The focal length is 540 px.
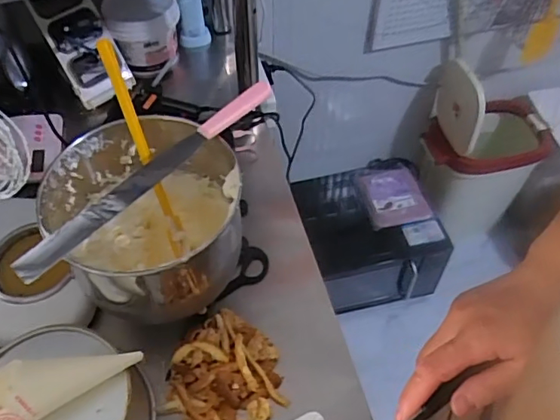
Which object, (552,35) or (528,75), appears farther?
(528,75)

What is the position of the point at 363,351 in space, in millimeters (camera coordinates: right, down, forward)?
(214, 368, 1419)

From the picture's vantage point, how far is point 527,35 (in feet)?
4.146

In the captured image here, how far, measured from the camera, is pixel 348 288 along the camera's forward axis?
1422 millimetres

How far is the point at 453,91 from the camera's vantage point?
132.3cm

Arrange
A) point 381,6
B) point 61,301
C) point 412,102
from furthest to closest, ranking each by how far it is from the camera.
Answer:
point 412,102
point 381,6
point 61,301

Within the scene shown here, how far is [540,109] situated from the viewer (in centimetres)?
151.9

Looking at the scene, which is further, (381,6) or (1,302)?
(381,6)

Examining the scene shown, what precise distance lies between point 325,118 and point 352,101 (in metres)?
0.078

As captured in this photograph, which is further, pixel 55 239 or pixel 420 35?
pixel 420 35

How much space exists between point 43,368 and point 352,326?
1.008m

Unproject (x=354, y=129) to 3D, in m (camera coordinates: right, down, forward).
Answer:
(0.194, -0.213, 1.457)

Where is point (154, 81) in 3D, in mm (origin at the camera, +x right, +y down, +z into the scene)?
(-234, -237, 982)

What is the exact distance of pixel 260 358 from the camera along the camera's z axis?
657mm

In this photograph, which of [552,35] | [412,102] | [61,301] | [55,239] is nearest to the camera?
[55,239]

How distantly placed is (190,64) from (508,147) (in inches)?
37.78

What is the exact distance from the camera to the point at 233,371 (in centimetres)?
63.2

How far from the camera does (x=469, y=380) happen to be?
0.389m

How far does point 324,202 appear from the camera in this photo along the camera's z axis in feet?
4.775

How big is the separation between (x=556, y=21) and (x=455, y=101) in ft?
0.873

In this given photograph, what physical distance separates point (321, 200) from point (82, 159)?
0.889 meters

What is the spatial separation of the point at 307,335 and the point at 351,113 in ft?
2.506

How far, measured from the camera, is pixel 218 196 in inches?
27.52
